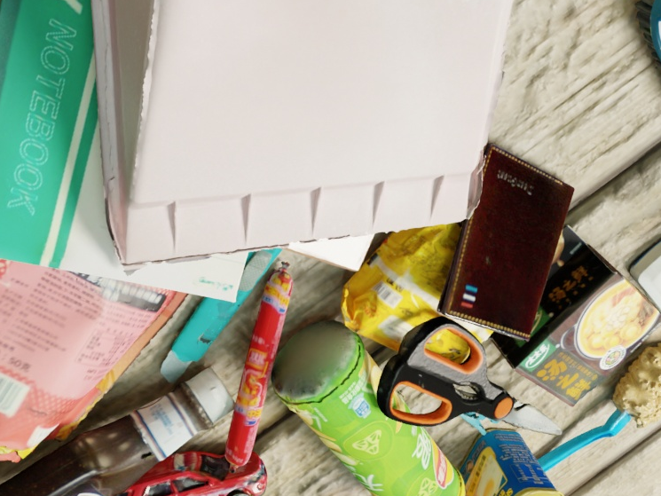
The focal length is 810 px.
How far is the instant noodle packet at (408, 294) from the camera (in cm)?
59.7
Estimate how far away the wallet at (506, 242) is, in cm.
57.7
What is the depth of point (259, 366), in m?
0.554
